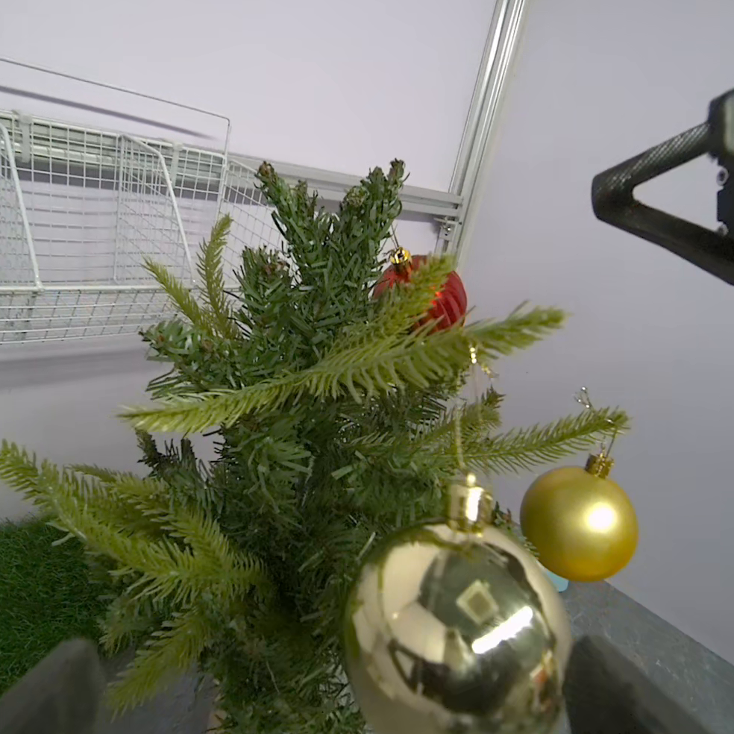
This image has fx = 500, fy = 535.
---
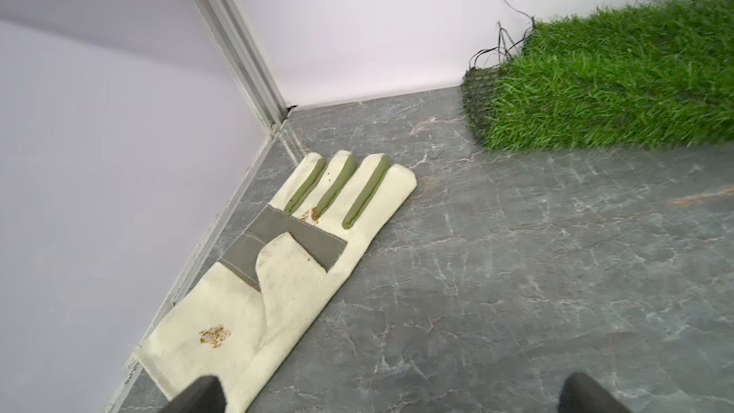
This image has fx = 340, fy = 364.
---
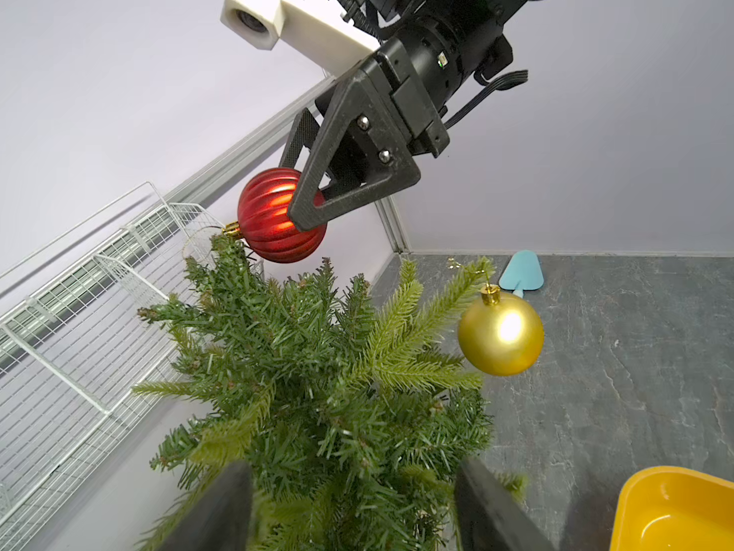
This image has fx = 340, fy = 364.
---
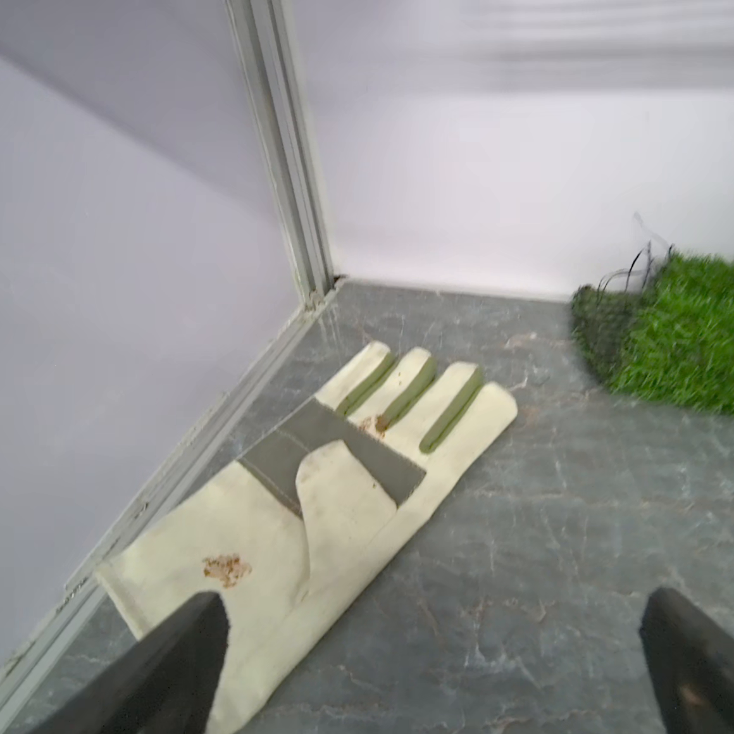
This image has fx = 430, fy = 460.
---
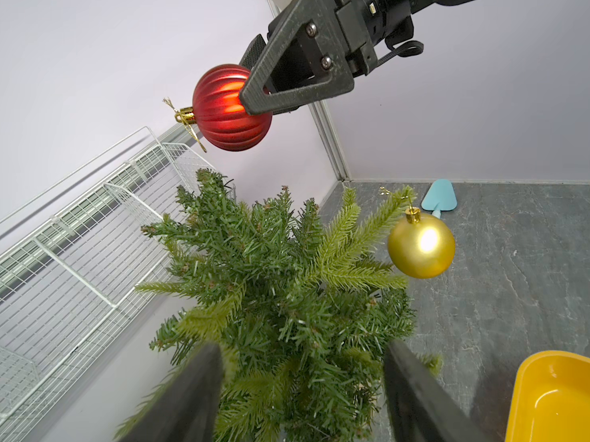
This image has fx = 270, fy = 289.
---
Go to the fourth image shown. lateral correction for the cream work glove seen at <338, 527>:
left
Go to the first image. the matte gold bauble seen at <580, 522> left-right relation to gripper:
right
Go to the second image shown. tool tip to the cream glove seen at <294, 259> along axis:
7.3 inches
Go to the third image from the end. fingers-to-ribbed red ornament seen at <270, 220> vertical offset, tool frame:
up: 1.3 inches
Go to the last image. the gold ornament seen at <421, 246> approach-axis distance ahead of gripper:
5.3 inches
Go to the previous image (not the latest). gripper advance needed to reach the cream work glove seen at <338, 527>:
5.0 inches
